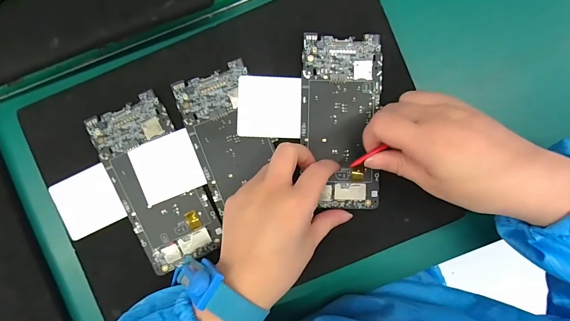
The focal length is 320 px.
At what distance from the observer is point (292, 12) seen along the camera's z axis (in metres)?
0.293

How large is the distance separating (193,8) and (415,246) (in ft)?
0.949

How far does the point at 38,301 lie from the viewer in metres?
0.294

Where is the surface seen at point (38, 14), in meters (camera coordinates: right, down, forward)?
(-0.187, -0.111, 0.240)

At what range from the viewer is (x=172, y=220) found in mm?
290

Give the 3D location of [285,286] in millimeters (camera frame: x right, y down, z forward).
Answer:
(0, 93, 233)

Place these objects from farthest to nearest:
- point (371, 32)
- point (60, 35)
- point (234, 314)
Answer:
point (371, 32), point (60, 35), point (234, 314)

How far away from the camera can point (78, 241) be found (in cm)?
29.5

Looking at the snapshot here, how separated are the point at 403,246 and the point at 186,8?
284mm

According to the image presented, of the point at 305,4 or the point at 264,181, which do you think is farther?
the point at 305,4

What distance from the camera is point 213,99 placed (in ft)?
0.942

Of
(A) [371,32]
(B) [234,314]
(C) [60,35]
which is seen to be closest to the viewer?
(B) [234,314]

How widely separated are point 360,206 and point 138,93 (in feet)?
0.747

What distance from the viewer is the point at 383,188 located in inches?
11.43

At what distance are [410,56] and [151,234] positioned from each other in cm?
42.2

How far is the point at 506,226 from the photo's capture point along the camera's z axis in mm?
251

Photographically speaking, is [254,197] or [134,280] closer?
[254,197]

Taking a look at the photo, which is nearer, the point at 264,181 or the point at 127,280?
the point at 264,181

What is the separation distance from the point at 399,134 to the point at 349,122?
0.071 metres

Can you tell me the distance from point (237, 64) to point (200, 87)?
0.040m

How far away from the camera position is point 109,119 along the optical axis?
0.940ft

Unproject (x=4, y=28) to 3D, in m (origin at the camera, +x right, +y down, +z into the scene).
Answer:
(-0.210, -0.099, 0.238)

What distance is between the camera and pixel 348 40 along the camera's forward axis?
0.938ft
